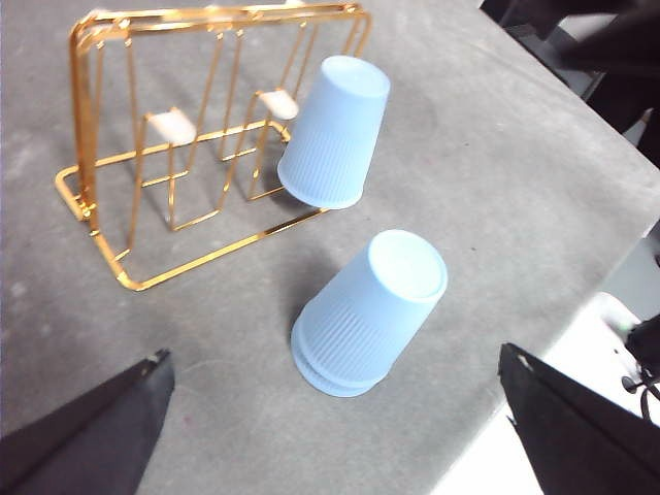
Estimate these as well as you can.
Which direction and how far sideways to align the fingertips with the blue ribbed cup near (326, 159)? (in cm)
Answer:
1.0 cm left.
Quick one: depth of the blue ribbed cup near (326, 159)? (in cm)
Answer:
About 38.4 cm.
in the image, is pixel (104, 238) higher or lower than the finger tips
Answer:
Higher.
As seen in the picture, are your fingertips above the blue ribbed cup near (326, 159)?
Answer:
No.
